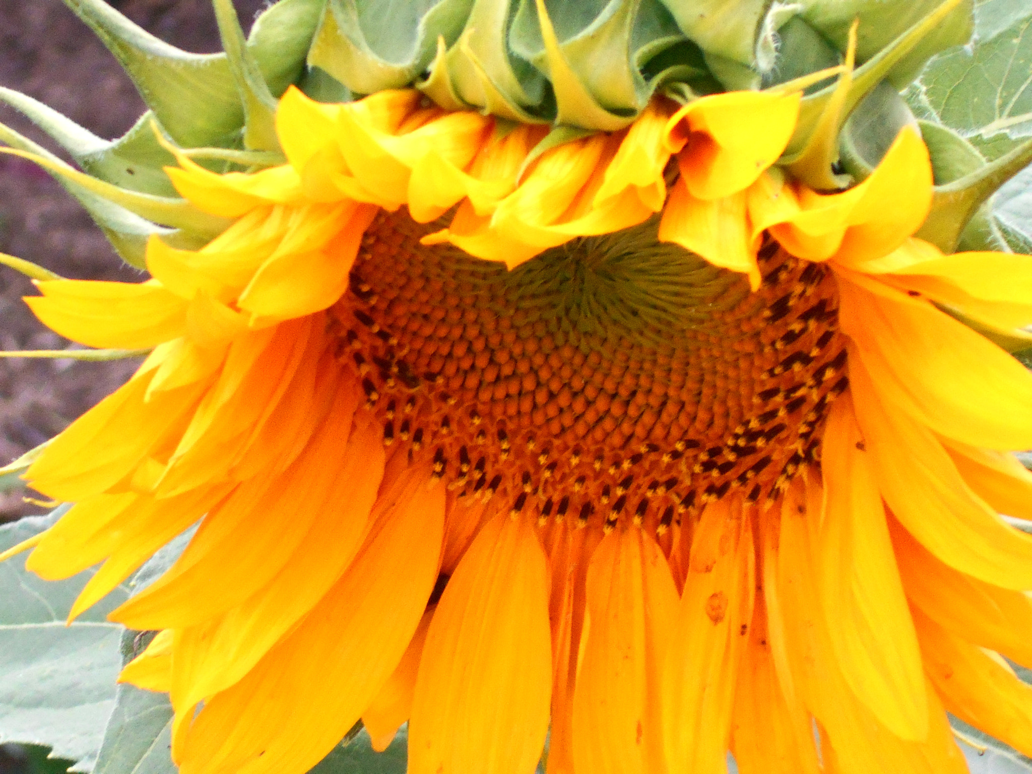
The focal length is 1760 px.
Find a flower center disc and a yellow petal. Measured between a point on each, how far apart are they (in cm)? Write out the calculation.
Flower center disc: at (591, 369), depth: about 43.4 cm
Yellow petal: at (865, 585), depth: about 37.7 cm
Gap across the image: about 7.3 cm
Depth gap = 43.4 - 37.7 = 5.7 cm
Straight-line distance = sqrt(gap across the image^2 + depth gap^2) = sqrt(7.3^2 + 5.7^2) = 9.3 cm
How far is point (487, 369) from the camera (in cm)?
43.7
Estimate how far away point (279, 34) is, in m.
0.359
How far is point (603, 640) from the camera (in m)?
0.431
